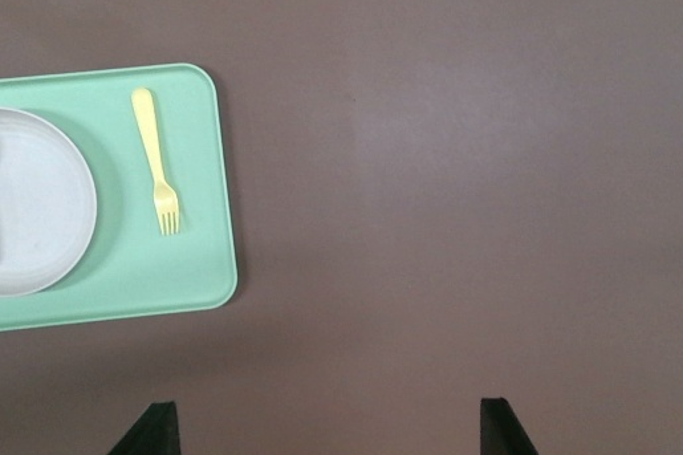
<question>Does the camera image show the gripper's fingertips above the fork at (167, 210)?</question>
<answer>no</answer>
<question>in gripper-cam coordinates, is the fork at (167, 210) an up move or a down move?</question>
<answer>up</answer>
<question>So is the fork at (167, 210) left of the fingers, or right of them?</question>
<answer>left</answer>
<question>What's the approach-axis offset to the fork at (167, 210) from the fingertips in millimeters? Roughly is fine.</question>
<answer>401</answer>
